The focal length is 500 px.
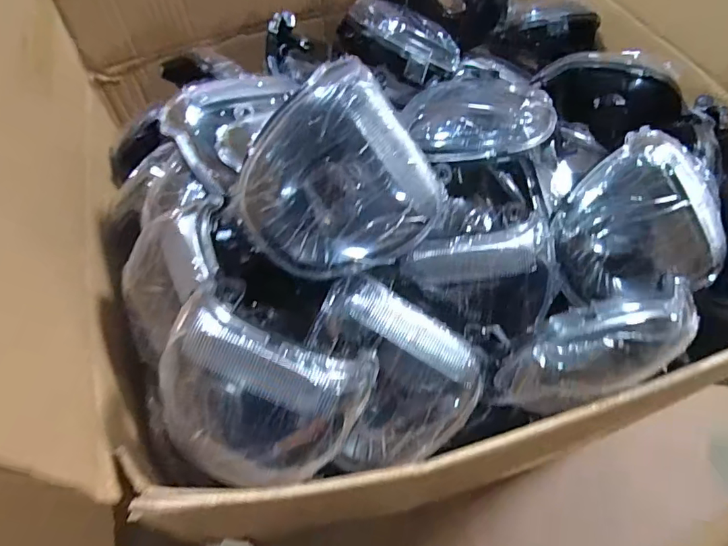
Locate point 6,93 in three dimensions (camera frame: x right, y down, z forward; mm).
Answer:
(-238, -119, 332)

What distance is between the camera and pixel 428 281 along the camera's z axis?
370 mm

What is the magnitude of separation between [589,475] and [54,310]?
775 mm

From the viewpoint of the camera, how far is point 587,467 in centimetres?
78.7

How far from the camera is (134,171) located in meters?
0.486

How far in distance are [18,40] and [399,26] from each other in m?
0.317

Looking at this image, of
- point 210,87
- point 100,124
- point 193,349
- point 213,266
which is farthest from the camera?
point 100,124

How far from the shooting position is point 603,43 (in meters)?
0.611

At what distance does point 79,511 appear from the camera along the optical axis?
0.461m

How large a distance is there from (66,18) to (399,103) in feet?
1.080

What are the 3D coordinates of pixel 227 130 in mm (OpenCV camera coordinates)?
(-101, -104, 368)

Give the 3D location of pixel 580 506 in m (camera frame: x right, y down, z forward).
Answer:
(0.338, 0.364, 0.781)

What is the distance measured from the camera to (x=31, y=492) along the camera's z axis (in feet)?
1.390

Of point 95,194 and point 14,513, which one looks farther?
point 95,194

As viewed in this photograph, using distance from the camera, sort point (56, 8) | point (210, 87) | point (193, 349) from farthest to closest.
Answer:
point (56, 8) → point (210, 87) → point (193, 349)

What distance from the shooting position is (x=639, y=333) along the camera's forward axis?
318mm

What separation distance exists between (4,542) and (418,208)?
1.369 ft

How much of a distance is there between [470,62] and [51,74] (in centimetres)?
42.5

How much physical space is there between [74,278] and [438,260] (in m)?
0.276

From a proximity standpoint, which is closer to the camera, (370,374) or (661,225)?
(370,374)

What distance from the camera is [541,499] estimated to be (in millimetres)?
804

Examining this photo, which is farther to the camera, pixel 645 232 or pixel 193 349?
pixel 645 232

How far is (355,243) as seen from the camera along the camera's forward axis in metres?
0.353
